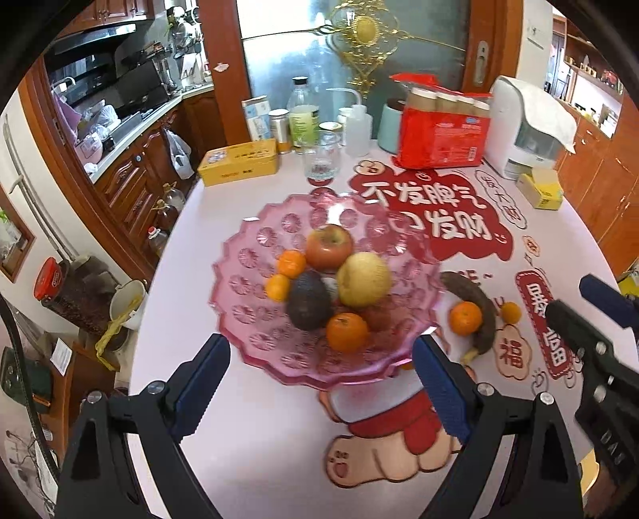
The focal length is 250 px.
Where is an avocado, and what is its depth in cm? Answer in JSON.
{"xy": [309, 309], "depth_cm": 26.8}
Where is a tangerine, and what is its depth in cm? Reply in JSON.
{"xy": [347, 330], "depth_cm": 24.5}
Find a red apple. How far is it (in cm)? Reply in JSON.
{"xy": [329, 246], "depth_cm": 30.9}
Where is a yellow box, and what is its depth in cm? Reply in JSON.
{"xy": [249, 159], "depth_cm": 48.3}
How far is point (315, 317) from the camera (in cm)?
26.8
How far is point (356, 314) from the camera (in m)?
0.262
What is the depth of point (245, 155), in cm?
49.4
